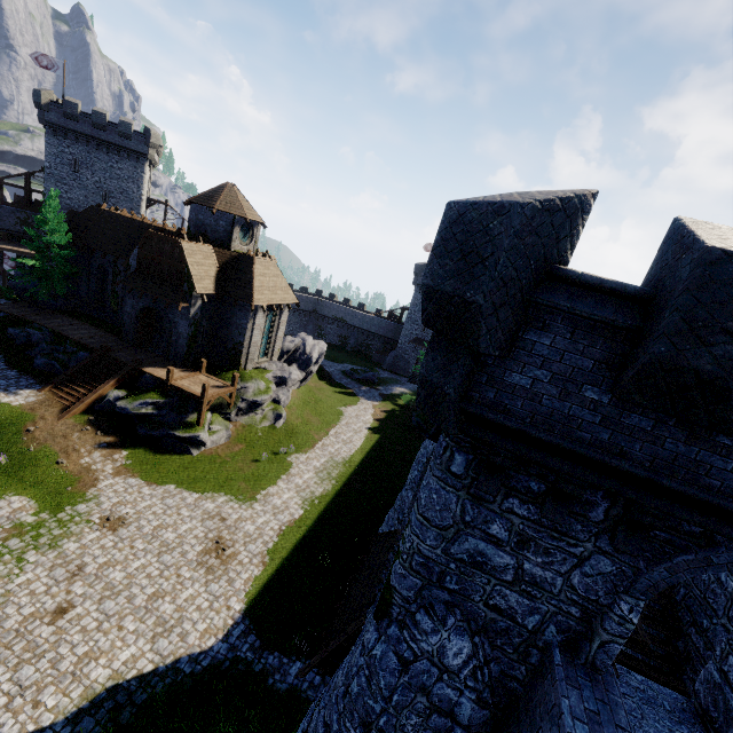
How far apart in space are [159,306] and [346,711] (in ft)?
90.7

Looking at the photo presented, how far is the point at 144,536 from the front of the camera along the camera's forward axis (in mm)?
17906

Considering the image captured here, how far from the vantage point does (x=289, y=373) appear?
3284 centimetres

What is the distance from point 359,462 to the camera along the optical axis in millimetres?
30062

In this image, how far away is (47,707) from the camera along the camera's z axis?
1141 centimetres

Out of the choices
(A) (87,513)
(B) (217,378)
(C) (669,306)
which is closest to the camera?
(C) (669,306)

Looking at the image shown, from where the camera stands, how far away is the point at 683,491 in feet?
14.9

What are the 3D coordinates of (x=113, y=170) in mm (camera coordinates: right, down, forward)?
(-30792, -23950, 44688)

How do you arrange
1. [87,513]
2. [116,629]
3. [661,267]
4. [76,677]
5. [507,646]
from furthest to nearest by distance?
[87,513]
[116,629]
[76,677]
[507,646]
[661,267]

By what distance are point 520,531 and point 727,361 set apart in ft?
11.9

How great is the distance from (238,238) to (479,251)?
97.8 feet

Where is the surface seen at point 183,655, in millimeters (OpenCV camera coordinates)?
(-6881, 10893, 13805)

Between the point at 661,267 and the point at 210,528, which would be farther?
the point at 210,528

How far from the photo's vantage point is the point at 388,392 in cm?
4800

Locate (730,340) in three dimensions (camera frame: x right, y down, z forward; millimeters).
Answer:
(3721, -264, 3750)

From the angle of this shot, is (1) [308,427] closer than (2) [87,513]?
No

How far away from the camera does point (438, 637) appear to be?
20.6 feet

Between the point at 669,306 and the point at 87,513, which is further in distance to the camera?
the point at 87,513

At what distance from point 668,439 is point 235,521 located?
818 inches

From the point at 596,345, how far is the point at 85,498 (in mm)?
23766

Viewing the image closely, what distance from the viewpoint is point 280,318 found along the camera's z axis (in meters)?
32.8

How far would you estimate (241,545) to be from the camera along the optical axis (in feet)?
62.2

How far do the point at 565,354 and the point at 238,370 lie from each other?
2832cm
